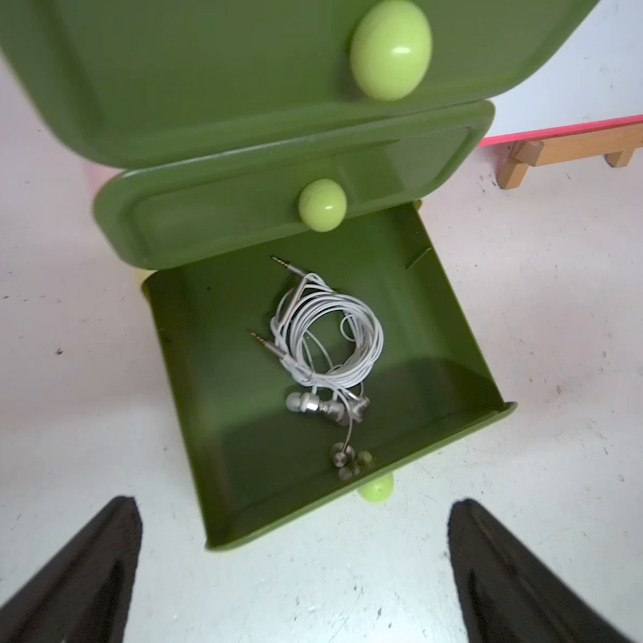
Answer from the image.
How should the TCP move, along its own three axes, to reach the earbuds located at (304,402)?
0.1 centimeters right / 7.6 centimeters down / 13.6 centimeters forward
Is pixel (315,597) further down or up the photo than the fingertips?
down
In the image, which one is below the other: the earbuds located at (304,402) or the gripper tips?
the gripper tips
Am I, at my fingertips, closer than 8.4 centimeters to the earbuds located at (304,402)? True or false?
false
